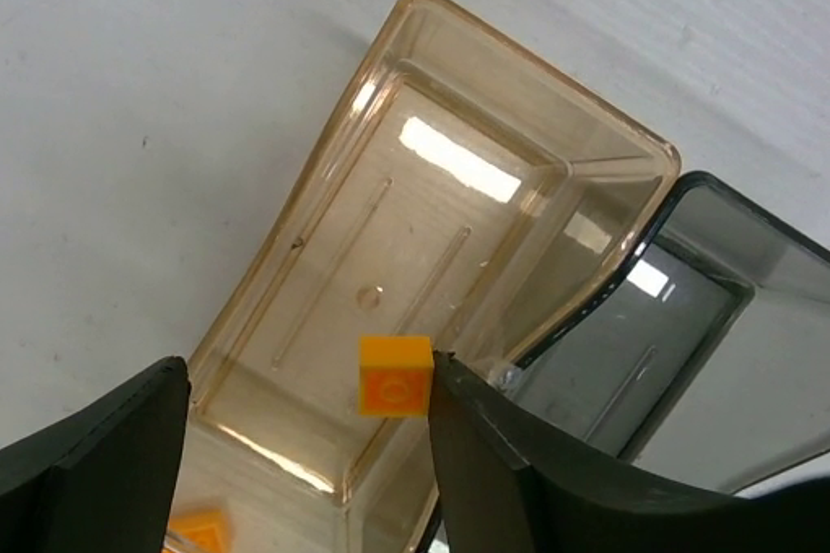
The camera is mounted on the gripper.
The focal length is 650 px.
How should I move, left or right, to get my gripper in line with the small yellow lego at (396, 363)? right
